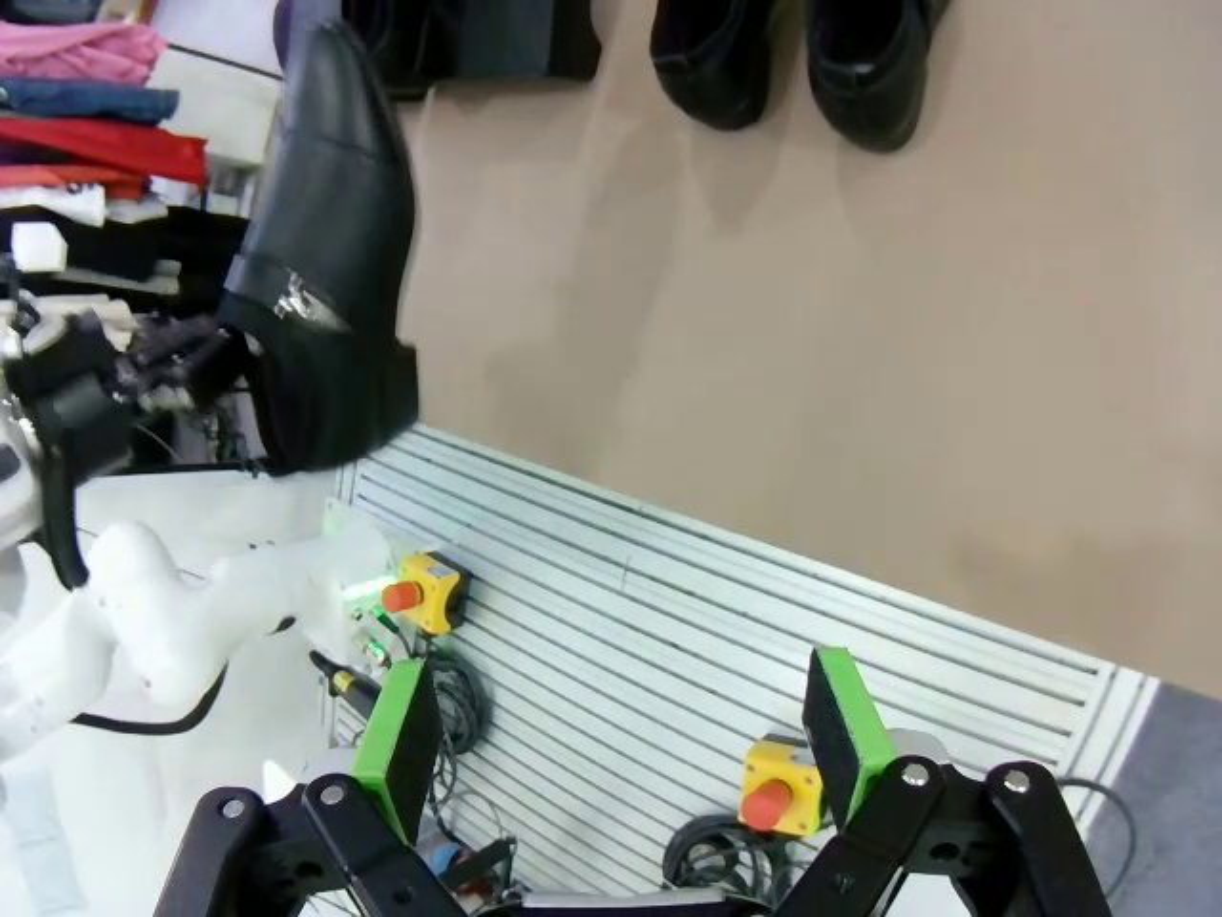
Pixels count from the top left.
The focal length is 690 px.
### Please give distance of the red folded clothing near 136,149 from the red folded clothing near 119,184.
My estimate is 11 cm.

